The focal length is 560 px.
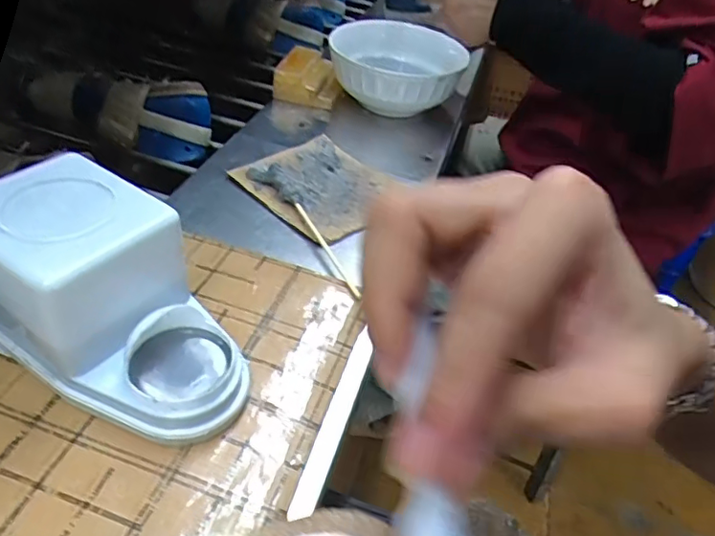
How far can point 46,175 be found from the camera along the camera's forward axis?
358 mm

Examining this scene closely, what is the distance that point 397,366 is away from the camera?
14.9 cm

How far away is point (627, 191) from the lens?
0.67 m

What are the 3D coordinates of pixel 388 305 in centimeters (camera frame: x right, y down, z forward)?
(0.8, 1.0, 14.8)

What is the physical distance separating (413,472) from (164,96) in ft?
2.07

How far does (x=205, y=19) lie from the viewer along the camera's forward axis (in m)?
0.95

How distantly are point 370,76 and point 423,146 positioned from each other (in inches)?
4.35

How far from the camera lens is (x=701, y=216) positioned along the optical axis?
0.72m

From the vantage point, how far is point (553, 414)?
0.14 metres

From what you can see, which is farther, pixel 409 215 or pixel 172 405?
pixel 172 405

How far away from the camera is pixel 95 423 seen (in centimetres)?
34.0

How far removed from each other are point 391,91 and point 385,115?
0.168ft

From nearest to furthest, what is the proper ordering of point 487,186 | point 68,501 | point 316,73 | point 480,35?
1. point 487,186
2. point 68,501
3. point 480,35
4. point 316,73

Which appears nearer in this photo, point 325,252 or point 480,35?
point 325,252

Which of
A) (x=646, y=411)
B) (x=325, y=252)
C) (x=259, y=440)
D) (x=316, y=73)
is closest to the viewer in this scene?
(x=646, y=411)

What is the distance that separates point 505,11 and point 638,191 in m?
0.30

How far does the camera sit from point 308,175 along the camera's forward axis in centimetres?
58.9

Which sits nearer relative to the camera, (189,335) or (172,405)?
(172,405)

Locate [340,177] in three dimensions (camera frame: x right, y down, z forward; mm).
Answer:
(-18, -97, 596)

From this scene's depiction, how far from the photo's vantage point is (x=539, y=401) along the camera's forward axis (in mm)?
143

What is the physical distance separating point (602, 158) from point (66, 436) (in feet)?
2.18

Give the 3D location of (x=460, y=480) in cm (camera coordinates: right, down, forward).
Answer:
(2.3, 4.7, 12.4)

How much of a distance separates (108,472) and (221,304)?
14.7 centimetres
